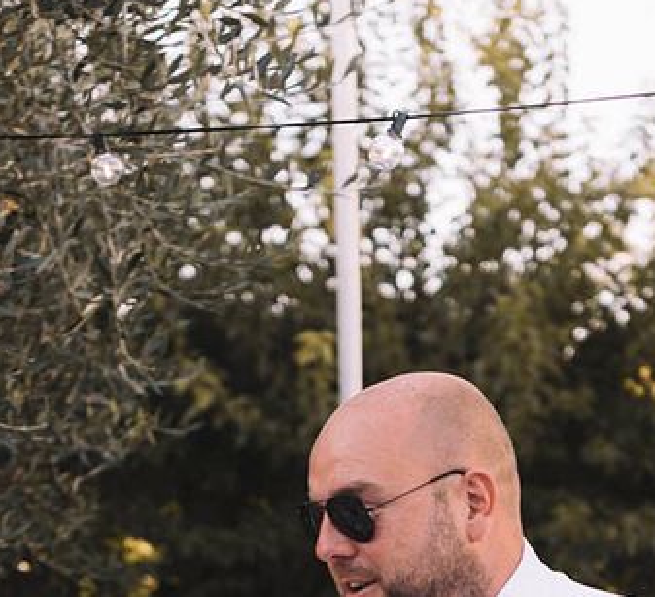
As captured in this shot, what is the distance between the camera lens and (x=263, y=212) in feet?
36.2

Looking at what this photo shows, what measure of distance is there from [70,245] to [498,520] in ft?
9.86

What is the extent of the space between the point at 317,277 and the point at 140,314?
5.15 m

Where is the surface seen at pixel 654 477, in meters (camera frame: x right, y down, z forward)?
(1.73, 0.95, 11.05)

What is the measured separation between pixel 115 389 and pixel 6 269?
4.23 ft

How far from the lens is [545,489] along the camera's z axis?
11079 mm

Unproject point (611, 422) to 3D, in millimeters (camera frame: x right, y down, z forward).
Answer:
(1501, 657, 11057)

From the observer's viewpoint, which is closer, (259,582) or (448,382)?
(448,382)

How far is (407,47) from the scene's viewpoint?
37.0 feet

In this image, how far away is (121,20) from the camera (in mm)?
5197

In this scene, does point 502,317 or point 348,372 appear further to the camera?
point 502,317

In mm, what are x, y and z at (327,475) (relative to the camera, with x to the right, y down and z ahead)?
(0, 217, 2571)

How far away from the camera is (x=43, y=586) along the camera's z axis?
1154 cm

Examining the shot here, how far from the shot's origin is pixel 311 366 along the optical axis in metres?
10.8

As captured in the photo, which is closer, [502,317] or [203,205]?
[203,205]

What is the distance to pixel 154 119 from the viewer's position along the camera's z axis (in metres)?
5.63

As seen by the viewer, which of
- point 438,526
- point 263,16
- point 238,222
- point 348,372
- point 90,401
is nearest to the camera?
point 438,526

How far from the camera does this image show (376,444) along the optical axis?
2.58 m

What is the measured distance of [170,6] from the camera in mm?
5242

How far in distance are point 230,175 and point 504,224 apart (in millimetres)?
5491

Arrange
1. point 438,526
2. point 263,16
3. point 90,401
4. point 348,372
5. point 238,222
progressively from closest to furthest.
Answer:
point 438,526 < point 263,16 < point 90,401 < point 348,372 < point 238,222

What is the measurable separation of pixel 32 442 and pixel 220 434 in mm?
5525

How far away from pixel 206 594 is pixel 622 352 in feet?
8.55
